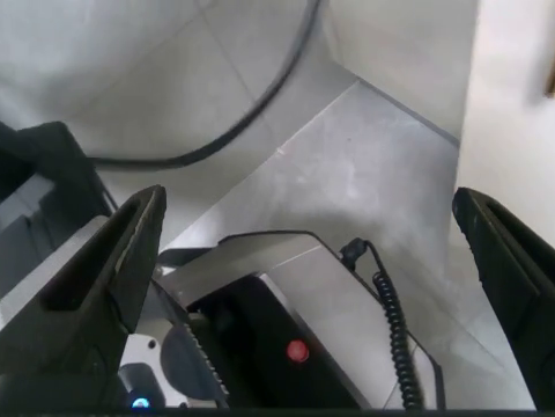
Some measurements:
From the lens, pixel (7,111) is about 54.6 cm away.
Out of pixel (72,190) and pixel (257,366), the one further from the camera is pixel (257,366).
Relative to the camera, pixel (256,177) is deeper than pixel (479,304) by 25.0 cm.
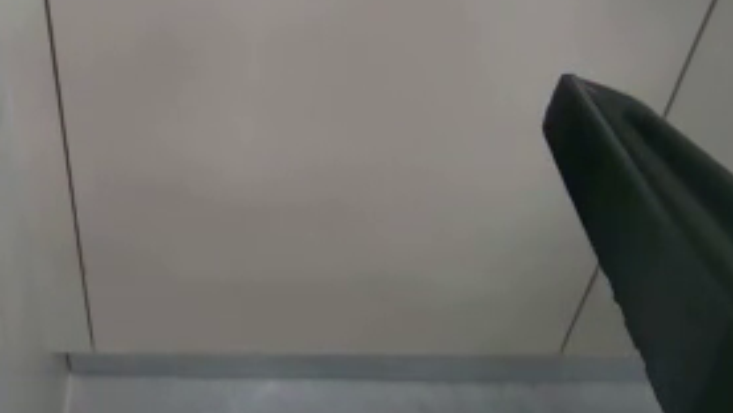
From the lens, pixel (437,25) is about 53.0 cm away.
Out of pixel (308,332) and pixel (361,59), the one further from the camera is pixel (308,332).
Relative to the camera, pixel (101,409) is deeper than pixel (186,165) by 17.0 cm.
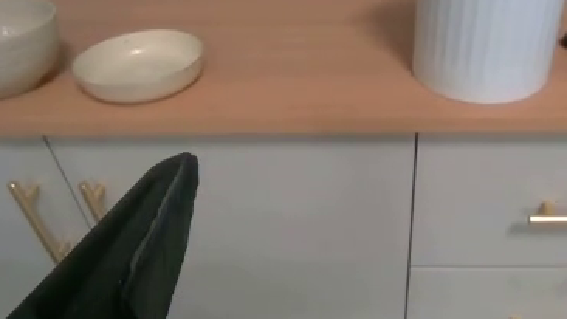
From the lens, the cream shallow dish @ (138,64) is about 60.2 cm away.
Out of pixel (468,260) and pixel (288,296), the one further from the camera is pixel (288,296).
